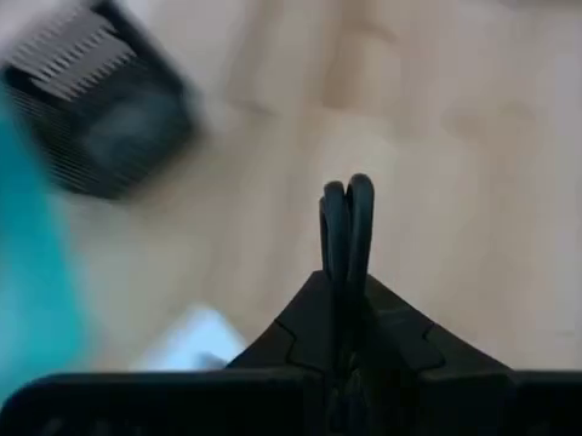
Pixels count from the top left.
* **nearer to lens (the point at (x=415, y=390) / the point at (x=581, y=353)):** The point at (x=415, y=390).
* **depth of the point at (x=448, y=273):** 9 inches.
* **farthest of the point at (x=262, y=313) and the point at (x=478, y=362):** The point at (x=262, y=313).
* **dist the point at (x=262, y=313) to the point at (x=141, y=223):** 4 inches.
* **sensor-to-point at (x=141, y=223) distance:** 11 inches.
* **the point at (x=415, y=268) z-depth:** 9 inches.
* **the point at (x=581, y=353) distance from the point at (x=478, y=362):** 8 inches.
